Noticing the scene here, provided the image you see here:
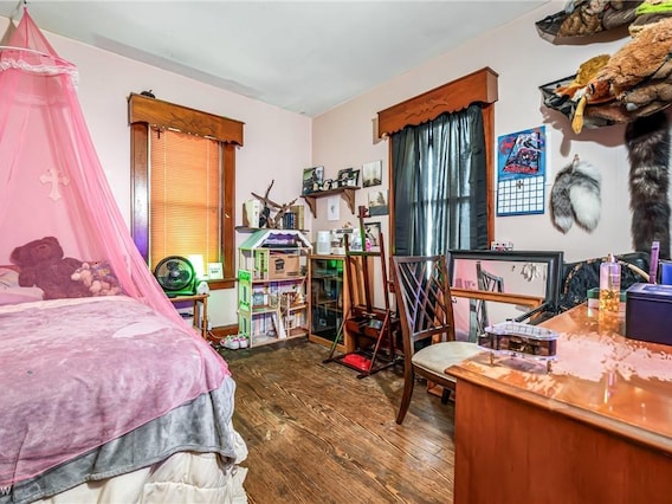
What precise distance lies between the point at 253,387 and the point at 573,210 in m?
2.59

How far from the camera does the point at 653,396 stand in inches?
28.7

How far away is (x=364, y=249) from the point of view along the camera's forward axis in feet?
10.5

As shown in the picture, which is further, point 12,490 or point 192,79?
point 192,79

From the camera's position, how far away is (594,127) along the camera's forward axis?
200 cm

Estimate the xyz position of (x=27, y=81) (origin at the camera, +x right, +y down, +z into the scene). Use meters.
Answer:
(-2.09, -1.16, 2.08)

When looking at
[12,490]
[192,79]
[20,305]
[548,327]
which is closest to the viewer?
[12,490]

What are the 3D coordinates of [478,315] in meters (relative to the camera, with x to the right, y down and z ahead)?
(1.08, 0.48, 2.47)

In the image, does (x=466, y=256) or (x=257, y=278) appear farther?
(x=257, y=278)

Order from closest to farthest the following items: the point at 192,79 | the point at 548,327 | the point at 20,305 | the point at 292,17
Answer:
1. the point at 548,327
2. the point at 20,305
3. the point at 292,17
4. the point at 192,79

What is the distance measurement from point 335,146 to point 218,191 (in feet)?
4.96

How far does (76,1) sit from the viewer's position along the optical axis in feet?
7.23

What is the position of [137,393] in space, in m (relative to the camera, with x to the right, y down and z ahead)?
(-0.75, 0.53, 1.17)

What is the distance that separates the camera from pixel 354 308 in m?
3.18

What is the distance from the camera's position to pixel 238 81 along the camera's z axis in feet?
11.0

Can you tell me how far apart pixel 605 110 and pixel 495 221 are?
94 cm

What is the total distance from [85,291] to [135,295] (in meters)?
0.45

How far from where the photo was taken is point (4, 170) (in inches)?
77.7

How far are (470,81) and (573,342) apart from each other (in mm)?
2241

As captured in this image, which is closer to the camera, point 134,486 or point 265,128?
point 134,486

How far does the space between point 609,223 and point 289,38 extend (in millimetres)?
2700

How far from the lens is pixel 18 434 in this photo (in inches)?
38.1

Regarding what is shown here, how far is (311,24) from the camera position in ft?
8.11
